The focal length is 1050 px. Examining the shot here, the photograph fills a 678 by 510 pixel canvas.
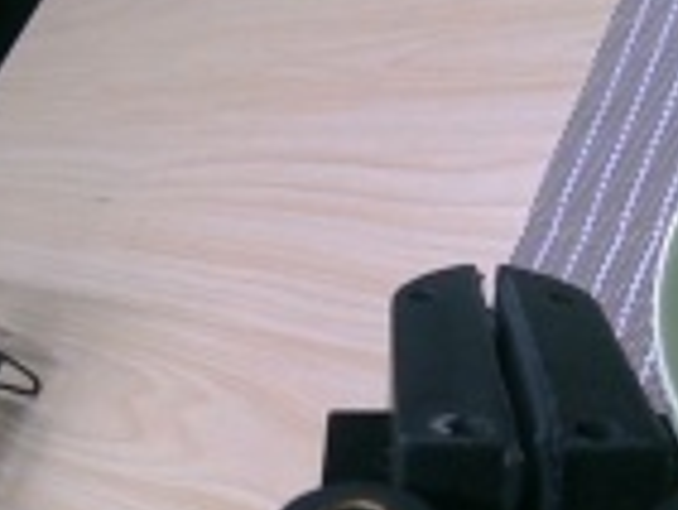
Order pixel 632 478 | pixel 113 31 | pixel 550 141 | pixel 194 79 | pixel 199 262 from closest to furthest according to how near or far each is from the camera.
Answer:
pixel 632 478, pixel 550 141, pixel 199 262, pixel 194 79, pixel 113 31

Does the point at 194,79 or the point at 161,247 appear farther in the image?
the point at 194,79

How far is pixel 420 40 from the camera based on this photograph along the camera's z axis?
0.449 m

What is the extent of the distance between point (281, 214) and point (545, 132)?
12.7cm

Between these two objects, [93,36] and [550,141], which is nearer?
[550,141]

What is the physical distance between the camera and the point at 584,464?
75 millimetres

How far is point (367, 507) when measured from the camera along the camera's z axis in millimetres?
72

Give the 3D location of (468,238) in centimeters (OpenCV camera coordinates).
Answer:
(4.6, -0.6, 37.0)

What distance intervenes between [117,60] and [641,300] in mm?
416

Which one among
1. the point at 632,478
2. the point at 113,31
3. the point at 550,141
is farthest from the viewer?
the point at 113,31

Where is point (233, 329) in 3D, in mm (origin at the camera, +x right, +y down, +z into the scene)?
(-43, 31, 429)

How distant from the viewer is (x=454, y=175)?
39.2 centimetres

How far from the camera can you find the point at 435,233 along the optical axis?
0.382 metres

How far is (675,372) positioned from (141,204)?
0.360 metres

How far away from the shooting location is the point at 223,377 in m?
0.417

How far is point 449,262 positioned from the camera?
370 millimetres

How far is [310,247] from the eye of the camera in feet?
1.394

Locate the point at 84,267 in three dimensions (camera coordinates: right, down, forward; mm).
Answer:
(-128, 6, 532)

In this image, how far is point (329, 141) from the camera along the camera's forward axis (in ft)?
1.487

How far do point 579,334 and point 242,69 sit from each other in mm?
457

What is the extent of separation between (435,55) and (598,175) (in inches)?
4.61

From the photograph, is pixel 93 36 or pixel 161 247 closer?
pixel 161 247

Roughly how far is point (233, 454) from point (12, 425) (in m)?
0.159
